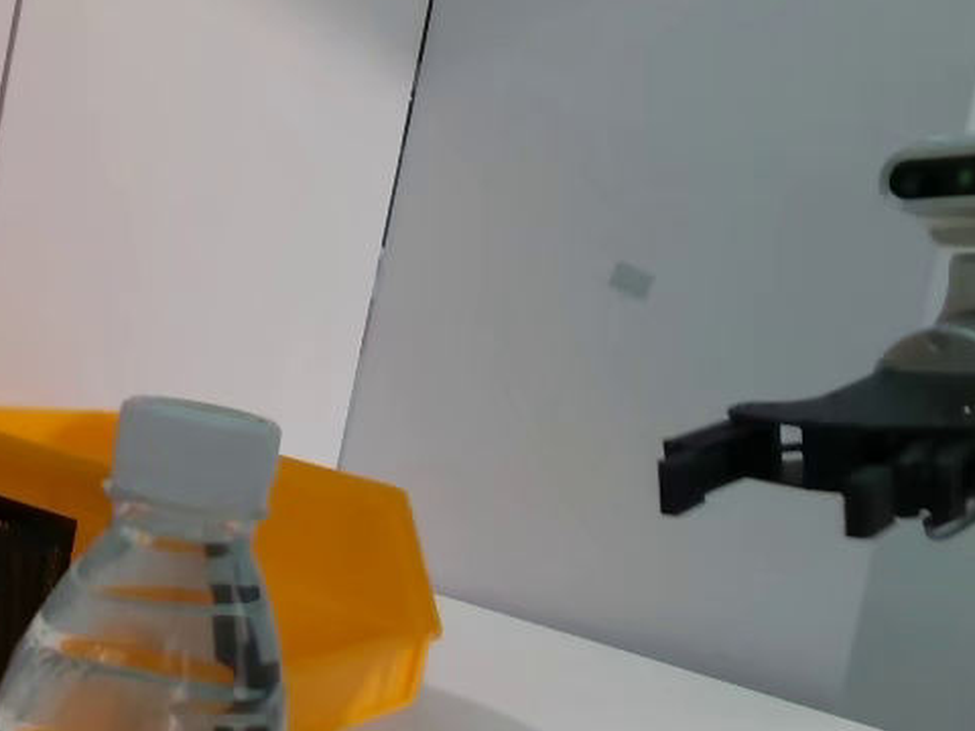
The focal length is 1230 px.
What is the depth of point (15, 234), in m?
0.608
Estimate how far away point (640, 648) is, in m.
0.887
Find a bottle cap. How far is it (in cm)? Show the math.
Location: (189, 455)
Edges: (117, 444), (276, 469)
Span in pixels = √((276 - 117)² + (469 - 444)²) = 161 px
True span ≈ 3.0 cm
Depth = focal length × true span / span in pixels = 1230 × 3.0 / 161 = 22.9 cm
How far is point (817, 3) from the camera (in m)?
0.854
